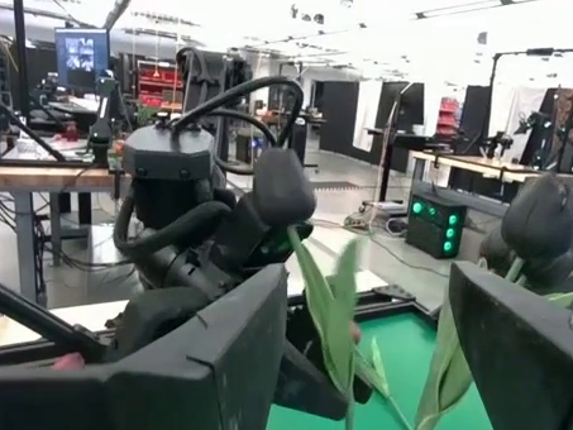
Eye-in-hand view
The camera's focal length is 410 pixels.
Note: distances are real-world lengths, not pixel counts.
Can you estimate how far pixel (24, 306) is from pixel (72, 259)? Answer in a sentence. A string stretched from pixel (72, 259) to pixel (24, 306) would measure 2353 millimeters.
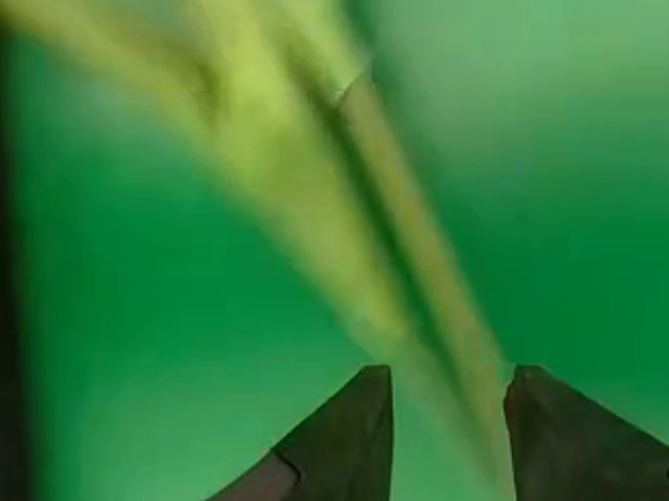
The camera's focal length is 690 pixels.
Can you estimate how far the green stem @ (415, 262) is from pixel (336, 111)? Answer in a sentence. A string stretched from pixel (336, 111) to the green stem @ (415, 262) would measure 35 millimeters.
